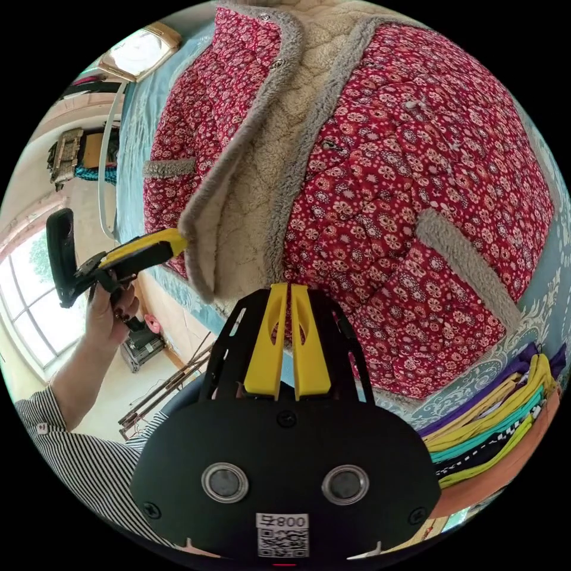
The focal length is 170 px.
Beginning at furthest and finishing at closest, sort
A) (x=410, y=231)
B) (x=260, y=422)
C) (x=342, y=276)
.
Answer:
(x=342, y=276) → (x=410, y=231) → (x=260, y=422)

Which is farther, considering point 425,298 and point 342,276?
point 342,276

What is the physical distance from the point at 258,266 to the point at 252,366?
142mm

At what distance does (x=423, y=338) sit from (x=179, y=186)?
0.35 m

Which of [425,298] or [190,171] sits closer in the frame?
[425,298]

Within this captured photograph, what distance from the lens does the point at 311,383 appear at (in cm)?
6.1

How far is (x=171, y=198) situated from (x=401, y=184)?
11.09 inches

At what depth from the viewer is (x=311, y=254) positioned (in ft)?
0.54

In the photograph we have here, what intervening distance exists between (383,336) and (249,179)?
21.4cm

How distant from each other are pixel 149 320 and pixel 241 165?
397.0cm

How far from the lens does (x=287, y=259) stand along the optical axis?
6.99 inches

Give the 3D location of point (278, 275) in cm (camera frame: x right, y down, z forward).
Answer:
(-1.1, -1.7, 18.8)

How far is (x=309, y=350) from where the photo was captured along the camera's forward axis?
2.90 inches

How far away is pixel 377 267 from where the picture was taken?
0.456 feet

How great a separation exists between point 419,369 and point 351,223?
176mm

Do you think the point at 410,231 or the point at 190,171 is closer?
the point at 410,231

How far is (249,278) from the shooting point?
20.7 cm

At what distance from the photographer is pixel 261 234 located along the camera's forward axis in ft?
0.57

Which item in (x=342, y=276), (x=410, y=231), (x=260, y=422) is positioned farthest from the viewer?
(x=342, y=276)

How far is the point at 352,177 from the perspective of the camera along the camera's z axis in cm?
11.5

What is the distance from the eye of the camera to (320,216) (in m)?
0.14

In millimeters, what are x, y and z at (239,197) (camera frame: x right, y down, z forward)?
(-54, -102, 164)

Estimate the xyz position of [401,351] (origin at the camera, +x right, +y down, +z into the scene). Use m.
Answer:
(0.122, 0.066, 0.150)
